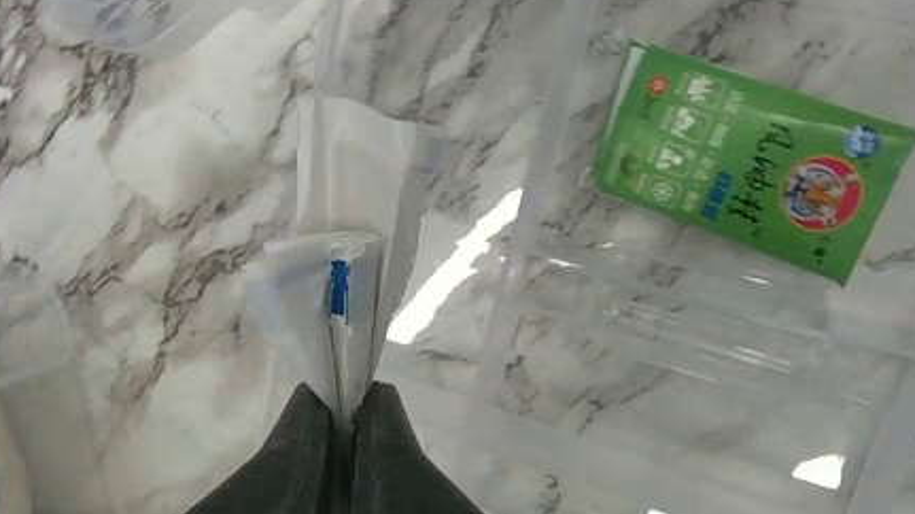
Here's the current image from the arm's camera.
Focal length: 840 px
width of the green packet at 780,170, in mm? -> About 32 mm.
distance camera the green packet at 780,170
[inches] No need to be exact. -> About 7 in.
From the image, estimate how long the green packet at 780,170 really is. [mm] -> About 57 mm.
